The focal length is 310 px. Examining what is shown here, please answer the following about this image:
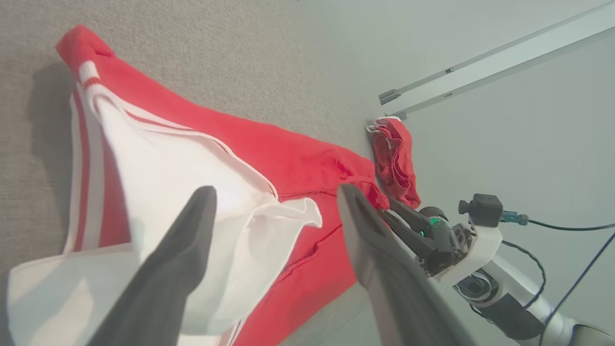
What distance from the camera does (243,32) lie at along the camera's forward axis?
1.041 ft

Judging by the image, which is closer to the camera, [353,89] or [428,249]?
[428,249]

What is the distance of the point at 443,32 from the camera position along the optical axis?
1.072 m

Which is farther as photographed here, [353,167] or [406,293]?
[353,167]

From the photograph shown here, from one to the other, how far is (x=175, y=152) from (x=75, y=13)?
0.100 meters

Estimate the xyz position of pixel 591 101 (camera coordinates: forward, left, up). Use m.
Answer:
(0.986, -0.867, 0.220)

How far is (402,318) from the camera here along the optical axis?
66 millimetres

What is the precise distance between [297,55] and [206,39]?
0.573 feet

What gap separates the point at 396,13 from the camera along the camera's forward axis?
39.35 inches

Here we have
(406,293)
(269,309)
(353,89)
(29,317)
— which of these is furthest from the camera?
(353,89)

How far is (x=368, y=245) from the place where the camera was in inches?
3.18

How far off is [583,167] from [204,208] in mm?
1273

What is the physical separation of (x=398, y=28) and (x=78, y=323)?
3.797 feet

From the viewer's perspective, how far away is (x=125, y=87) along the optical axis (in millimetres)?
172

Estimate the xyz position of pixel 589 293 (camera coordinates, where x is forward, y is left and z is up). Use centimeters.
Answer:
(96.5, -84.7, -36.4)

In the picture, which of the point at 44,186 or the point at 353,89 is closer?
the point at 44,186

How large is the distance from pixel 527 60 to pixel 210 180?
1177mm

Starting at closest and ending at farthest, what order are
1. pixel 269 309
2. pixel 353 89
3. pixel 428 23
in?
pixel 269 309
pixel 353 89
pixel 428 23

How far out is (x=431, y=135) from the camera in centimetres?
121.9

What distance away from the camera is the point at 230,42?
0.294m

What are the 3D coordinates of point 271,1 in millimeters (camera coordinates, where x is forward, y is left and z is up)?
(410, 47, 228)

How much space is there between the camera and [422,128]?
48.17 inches

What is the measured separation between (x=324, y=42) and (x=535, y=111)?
0.893 metres
